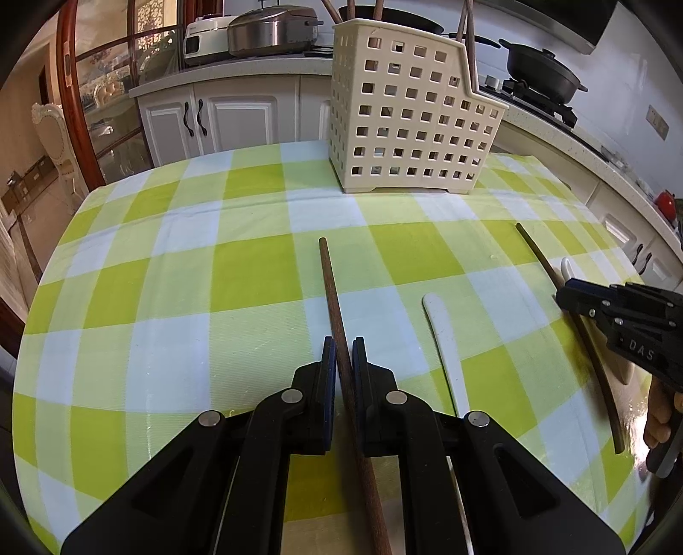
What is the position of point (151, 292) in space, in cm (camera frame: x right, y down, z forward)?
(-12.7, 0.7, 14.0)

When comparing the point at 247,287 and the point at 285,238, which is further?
the point at 285,238

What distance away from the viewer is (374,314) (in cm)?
14.7

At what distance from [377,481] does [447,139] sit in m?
0.241

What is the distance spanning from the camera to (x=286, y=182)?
0.224 m

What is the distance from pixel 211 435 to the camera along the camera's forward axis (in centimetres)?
5.9

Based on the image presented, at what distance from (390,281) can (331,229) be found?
60 mm

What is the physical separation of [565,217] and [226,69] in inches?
30.71

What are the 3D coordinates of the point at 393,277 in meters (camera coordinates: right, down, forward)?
(0.031, -0.003, 0.164)

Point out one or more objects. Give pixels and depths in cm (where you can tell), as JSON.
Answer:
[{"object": "brown chopstick", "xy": [331, 286], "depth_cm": 15.6}, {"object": "white spoon", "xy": [444, 337], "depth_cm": 13.9}, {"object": "rice cooker", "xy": [273, 33]}]

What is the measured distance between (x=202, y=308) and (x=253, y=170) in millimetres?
160

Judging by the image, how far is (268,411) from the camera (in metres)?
0.071

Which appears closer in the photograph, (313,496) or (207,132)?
(313,496)

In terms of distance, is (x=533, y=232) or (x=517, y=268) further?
(x=533, y=232)

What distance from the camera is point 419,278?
16.5 cm

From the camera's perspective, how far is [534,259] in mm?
193

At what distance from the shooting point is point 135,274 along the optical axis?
14.7 centimetres

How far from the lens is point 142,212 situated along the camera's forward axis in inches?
7.51
